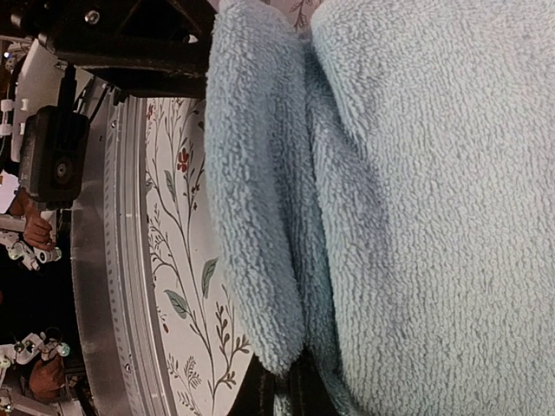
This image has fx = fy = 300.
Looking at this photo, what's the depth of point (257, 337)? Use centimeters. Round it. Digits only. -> 8
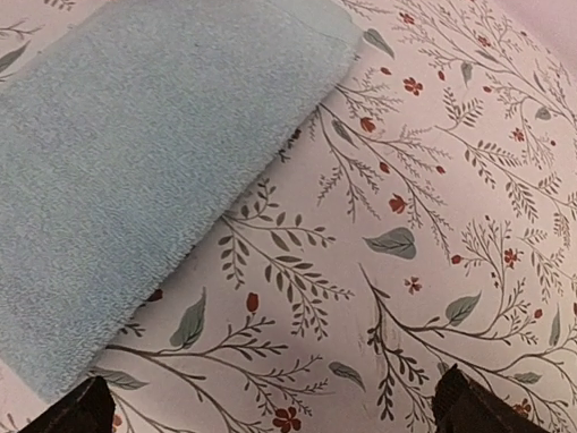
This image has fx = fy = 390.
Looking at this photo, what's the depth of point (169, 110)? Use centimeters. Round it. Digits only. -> 21
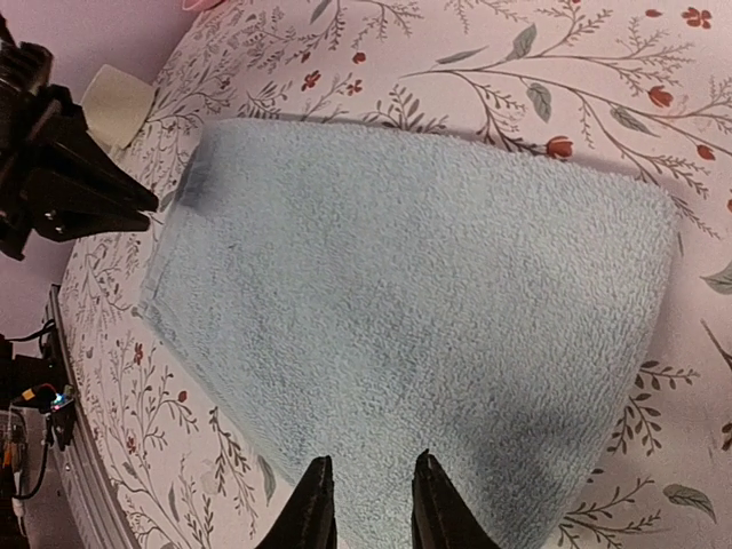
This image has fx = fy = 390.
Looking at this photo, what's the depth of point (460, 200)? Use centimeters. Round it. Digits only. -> 14
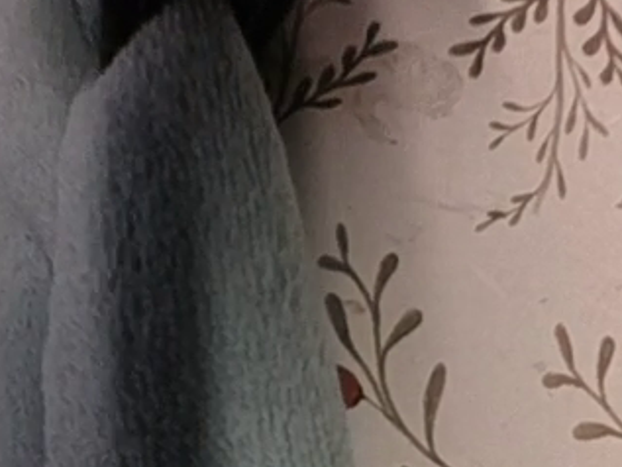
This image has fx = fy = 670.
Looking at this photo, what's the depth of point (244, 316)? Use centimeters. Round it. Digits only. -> 9
